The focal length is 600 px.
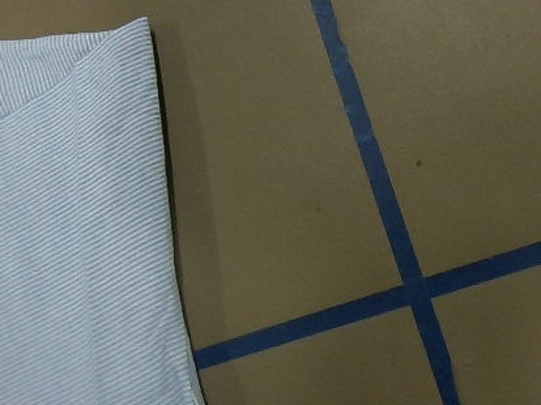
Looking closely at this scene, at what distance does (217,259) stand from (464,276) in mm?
123

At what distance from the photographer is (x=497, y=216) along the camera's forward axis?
0.275 metres

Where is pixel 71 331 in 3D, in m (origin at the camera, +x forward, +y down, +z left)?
(0.327, 0.066, 0.102)

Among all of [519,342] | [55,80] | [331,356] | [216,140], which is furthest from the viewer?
[55,80]

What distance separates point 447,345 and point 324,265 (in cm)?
6.8

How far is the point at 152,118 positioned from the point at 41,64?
8.4 centimetres

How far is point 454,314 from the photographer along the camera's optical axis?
0.915ft

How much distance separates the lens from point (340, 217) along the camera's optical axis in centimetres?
29.7

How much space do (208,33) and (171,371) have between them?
0.569 ft

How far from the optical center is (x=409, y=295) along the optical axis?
0.937 feet

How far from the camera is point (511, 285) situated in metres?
0.272

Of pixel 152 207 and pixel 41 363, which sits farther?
pixel 41 363

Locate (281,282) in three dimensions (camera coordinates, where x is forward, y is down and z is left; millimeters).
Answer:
(304, 40, -6)

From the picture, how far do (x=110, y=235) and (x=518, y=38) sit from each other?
224 millimetres

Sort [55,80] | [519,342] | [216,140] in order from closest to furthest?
1. [519,342]
2. [216,140]
3. [55,80]

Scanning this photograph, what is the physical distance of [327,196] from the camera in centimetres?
29.9

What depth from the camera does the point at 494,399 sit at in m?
0.272

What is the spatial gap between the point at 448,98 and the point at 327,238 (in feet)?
0.297

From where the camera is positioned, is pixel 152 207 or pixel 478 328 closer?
pixel 478 328

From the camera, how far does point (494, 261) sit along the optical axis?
0.274 metres

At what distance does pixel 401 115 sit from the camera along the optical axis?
290 millimetres

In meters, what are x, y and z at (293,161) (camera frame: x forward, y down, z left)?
(0.305, -0.021, -0.012)

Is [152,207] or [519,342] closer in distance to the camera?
[519,342]
